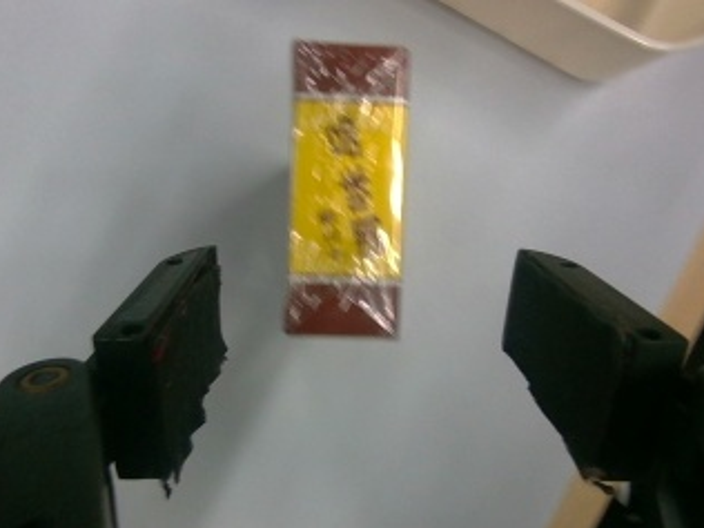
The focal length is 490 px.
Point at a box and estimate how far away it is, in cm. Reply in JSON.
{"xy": [346, 188], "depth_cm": 9.6}
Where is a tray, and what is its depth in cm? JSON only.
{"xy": [607, 38], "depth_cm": 17.2}
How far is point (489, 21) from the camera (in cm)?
20.4
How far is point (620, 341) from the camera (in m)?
0.07
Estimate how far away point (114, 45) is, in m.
0.22
